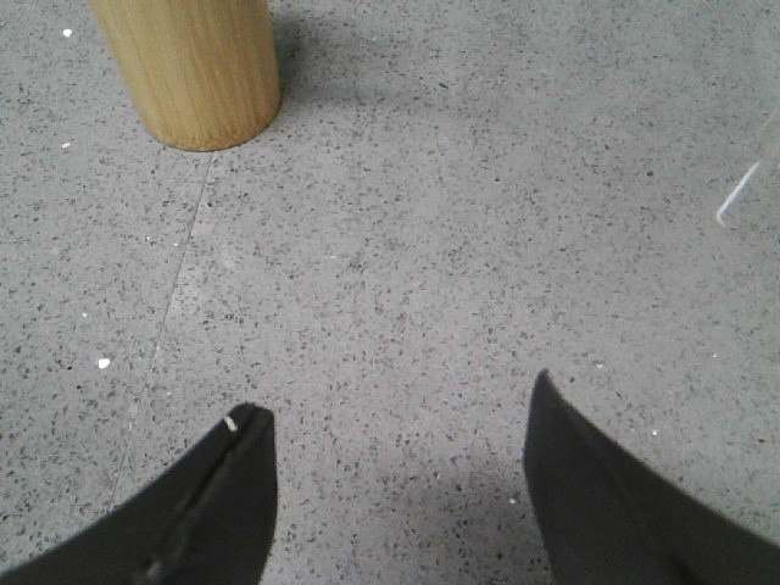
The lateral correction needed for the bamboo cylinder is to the left.
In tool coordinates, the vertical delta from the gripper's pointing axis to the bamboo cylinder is 7 cm up.
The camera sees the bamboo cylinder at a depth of 28 cm.
